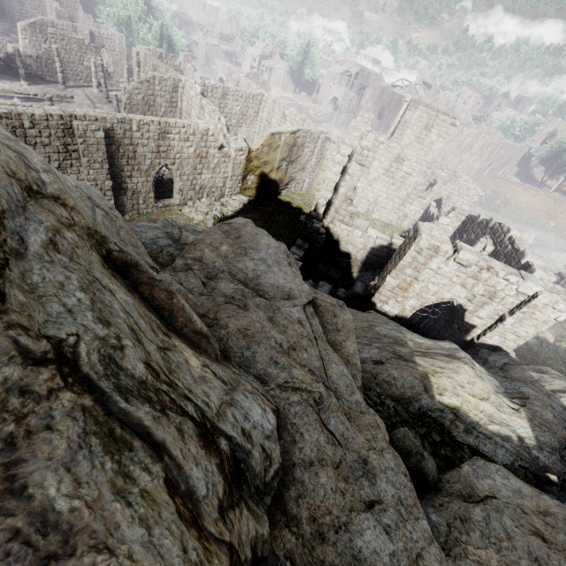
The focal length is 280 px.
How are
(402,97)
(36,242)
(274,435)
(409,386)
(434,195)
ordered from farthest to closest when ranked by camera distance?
(402,97) > (434,195) > (409,386) > (274,435) > (36,242)

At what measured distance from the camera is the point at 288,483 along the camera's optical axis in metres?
2.48

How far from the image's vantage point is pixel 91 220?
3535mm

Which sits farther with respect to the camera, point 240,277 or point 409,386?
point 409,386

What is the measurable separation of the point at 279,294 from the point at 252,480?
2.72m

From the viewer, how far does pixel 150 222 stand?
7.51 meters

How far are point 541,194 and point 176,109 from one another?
201 feet

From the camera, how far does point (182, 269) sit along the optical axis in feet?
14.5

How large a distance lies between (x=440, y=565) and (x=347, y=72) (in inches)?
3944

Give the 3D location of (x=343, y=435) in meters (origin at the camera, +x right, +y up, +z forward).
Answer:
(0.64, -1.62, 3.00)

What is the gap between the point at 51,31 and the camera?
105ft

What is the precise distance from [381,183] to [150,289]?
28792 millimetres

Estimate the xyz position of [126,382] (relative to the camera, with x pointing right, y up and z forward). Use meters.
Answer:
(-0.89, -0.57, 1.62)

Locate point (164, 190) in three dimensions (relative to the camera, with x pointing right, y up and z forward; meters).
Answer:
(-10.19, 7.91, 24.23)

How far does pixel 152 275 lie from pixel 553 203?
226 feet

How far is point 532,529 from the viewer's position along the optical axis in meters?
3.48

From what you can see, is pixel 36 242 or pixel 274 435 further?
pixel 274 435

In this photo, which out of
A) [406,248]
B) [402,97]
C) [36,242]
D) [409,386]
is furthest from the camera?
[402,97]

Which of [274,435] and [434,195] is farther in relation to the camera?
[434,195]

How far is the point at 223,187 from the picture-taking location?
23922 millimetres

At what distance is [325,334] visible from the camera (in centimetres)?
457

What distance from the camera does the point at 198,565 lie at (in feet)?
3.57

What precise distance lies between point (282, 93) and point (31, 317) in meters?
92.3
